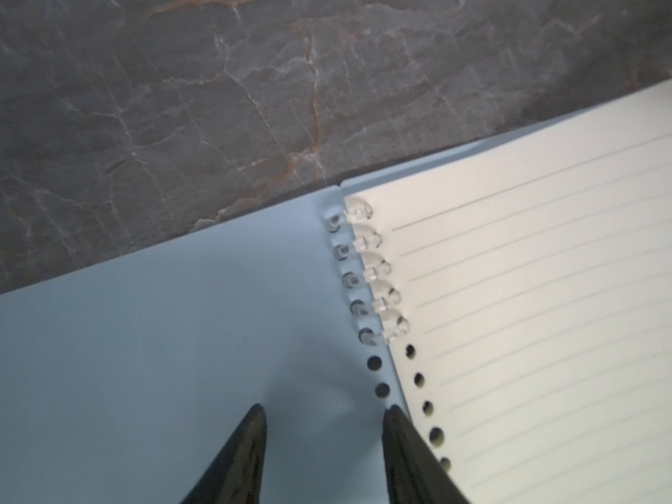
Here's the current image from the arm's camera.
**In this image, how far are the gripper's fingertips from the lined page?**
105mm

